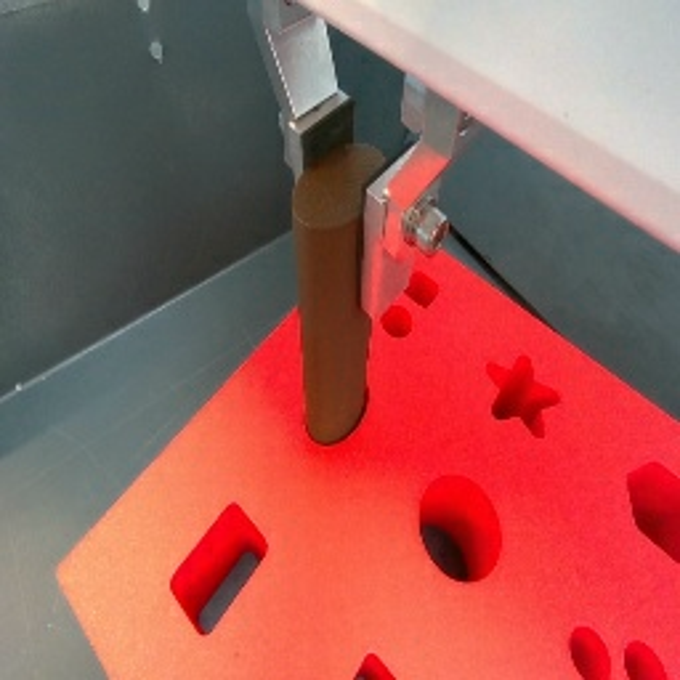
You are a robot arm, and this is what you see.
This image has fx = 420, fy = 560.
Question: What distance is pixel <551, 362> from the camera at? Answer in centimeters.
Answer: 21.9

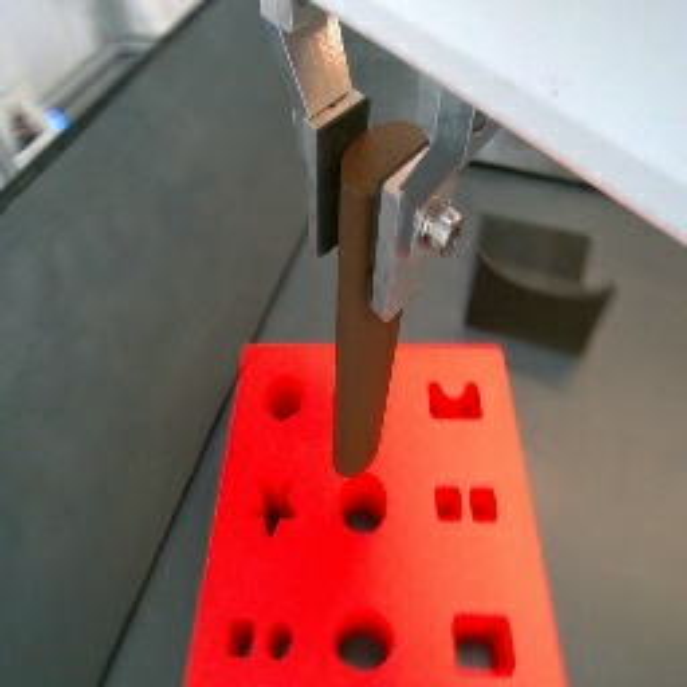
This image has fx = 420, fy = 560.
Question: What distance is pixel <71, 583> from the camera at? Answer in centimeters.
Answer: 29.7

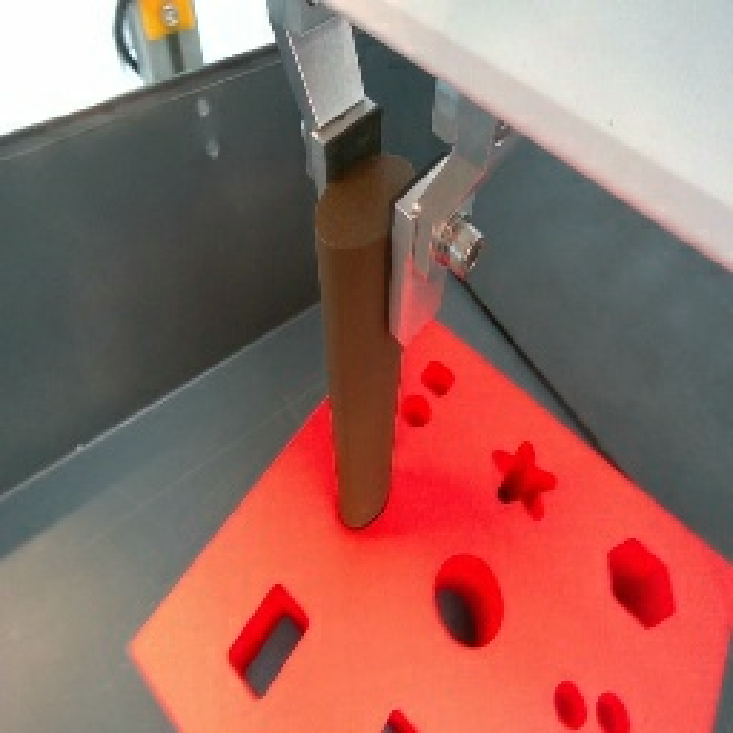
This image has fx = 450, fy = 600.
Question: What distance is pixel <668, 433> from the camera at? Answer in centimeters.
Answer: 30.2

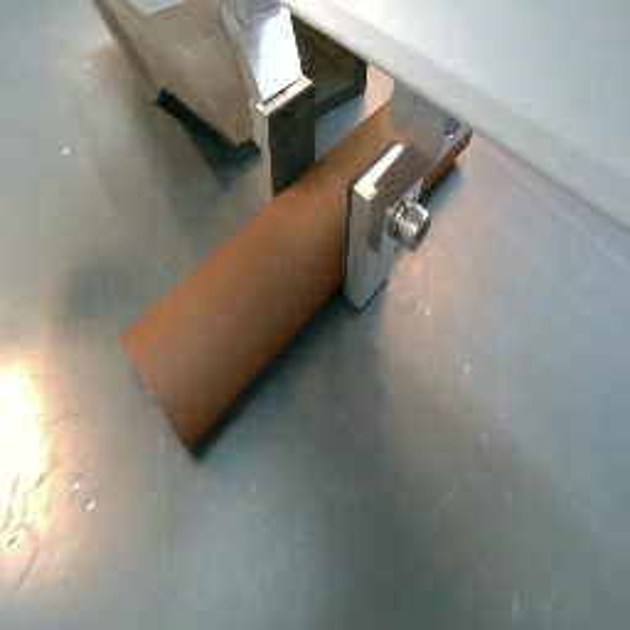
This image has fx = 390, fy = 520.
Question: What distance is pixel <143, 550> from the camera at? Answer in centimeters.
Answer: 10.7

